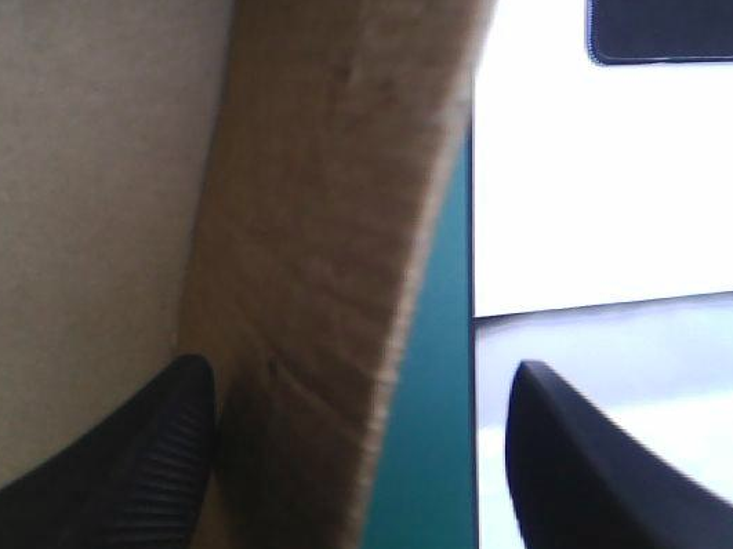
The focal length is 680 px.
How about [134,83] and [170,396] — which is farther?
[134,83]

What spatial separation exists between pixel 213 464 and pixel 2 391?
7.5 cm

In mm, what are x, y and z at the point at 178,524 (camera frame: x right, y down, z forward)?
(-28, 37, 104)

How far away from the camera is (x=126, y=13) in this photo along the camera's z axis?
15.7cm

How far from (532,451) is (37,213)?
12.4cm

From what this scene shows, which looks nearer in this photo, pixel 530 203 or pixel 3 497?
pixel 3 497

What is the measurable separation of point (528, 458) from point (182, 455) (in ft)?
0.175

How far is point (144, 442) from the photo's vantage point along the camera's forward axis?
90mm

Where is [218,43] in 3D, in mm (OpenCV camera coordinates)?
(-36, -57, 164)

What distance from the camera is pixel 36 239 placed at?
0.164m

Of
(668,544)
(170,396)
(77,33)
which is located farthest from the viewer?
(77,33)

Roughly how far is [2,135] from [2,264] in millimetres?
31

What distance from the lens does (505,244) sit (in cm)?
22.5

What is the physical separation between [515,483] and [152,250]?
103 mm

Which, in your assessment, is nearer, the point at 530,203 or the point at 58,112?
the point at 58,112

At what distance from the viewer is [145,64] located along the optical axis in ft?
0.527

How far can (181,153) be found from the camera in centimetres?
16.7

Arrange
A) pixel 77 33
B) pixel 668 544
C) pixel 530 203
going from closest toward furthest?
pixel 668 544 → pixel 77 33 → pixel 530 203

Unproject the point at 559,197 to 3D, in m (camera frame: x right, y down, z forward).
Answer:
(0.064, -0.026, 0.227)

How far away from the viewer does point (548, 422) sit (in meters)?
0.102

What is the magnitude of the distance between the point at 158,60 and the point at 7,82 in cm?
3.4

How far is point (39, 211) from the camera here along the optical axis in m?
0.162

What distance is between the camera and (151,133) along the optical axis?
164 mm
